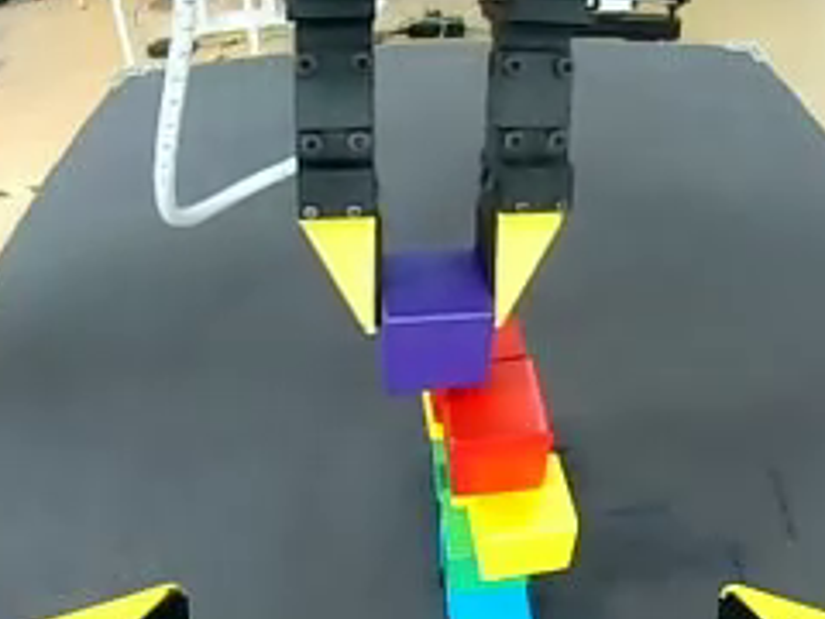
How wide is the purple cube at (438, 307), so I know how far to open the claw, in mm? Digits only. 30
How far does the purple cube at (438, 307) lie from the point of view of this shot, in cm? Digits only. 20
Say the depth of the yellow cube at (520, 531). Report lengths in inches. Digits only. 9
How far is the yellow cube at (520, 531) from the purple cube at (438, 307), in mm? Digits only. 75
